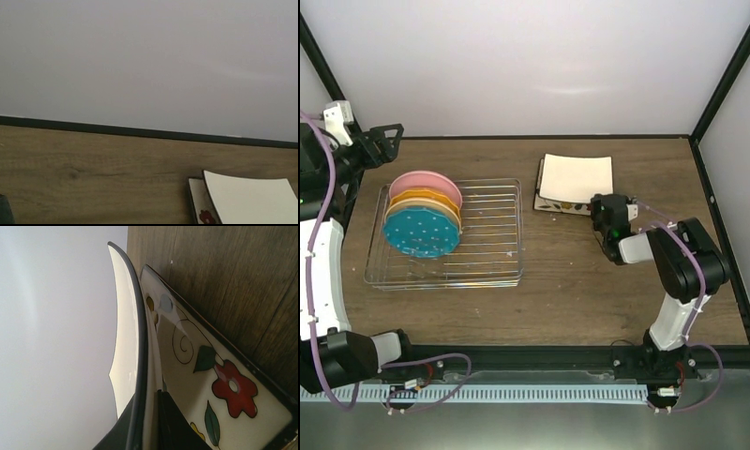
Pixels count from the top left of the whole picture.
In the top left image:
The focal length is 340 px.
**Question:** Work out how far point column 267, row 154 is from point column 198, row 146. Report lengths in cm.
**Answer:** approximately 21.2cm

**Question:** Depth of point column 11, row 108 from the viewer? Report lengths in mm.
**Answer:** approximately 604mm

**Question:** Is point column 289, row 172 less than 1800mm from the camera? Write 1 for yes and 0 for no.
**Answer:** 1

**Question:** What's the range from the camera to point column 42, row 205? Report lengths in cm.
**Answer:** approximately 51.8cm

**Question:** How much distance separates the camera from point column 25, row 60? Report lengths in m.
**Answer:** approximately 0.537m

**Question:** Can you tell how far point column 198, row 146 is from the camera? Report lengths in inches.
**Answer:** approximately 29.8in

